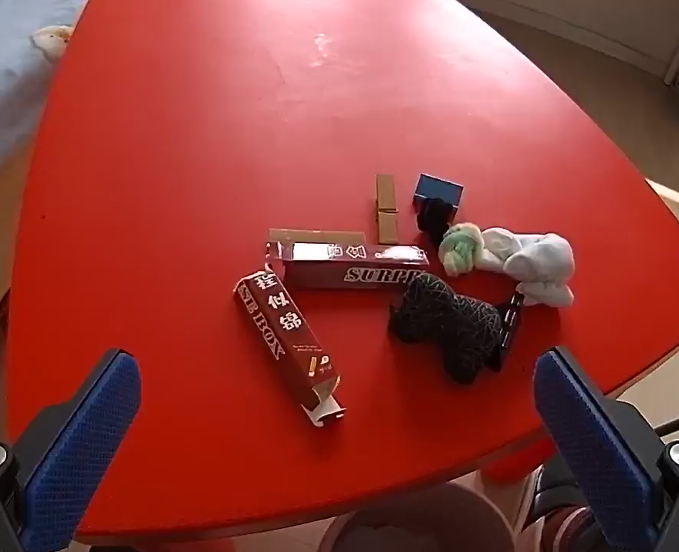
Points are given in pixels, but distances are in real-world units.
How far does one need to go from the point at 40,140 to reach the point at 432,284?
0.33 meters

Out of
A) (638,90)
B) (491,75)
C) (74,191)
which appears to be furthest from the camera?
(638,90)

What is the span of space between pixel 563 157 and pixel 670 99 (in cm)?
180.8

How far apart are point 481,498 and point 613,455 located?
0.44 metres

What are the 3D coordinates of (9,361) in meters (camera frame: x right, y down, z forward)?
(-0.185, 0.054, 0.219)

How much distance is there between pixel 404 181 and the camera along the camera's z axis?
339 mm

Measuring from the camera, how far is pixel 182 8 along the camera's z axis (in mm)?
496

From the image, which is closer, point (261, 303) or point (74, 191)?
point (261, 303)

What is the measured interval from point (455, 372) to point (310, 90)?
28.2 centimetres

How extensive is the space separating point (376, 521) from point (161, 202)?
1.624 feet

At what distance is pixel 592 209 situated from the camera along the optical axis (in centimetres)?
34.5

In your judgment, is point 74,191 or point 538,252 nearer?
point 538,252

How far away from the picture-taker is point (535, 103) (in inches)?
17.12

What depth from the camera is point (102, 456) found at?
3.53 inches

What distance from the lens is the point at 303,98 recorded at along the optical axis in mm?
392

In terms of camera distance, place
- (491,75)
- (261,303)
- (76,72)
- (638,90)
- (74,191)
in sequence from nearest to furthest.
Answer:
(261,303) < (74,191) < (76,72) < (491,75) < (638,90)

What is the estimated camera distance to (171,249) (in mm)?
280

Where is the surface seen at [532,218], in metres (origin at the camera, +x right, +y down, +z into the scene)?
(0.144, -0.040, 0.330)

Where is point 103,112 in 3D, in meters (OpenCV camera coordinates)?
(-0.206, -0.137, 0.357)

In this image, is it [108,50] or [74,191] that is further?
[108,50]

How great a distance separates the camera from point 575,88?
4.789ft

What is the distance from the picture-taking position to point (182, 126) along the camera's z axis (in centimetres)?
35.3

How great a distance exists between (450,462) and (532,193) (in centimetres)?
22.4
